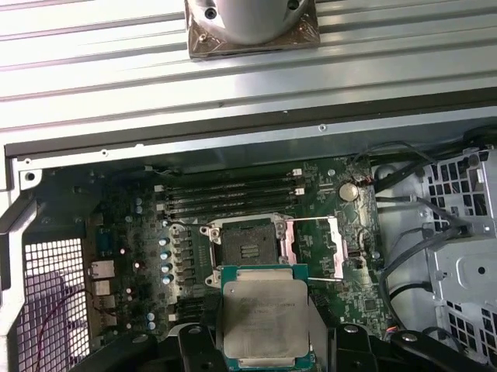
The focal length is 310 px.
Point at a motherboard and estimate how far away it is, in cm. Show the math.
Location: (173, 226)
Endpoints: (96, 250), (380, 247)
Span in the image = sqrt((380 - 96)^2 + (250 - 247)^2) = 284 px
True span: about 30.4 cm
Depth = focal length * true span / span in the image = 310 * 30.4 / 284 = 33.2 cm
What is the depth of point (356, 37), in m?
0.374
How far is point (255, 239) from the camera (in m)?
0.332
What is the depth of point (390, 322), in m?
0.325
